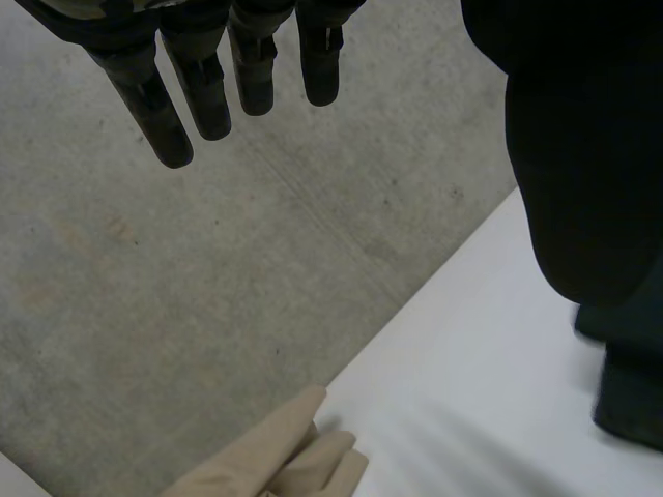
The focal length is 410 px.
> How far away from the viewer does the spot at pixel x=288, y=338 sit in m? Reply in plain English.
Maybe 0.663 m.
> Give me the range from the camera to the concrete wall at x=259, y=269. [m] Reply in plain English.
I'd say 0.657 m.
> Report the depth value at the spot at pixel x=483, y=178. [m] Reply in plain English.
About 0.757 m.
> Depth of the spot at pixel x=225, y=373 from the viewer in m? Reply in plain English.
Looks like 0.638 m.
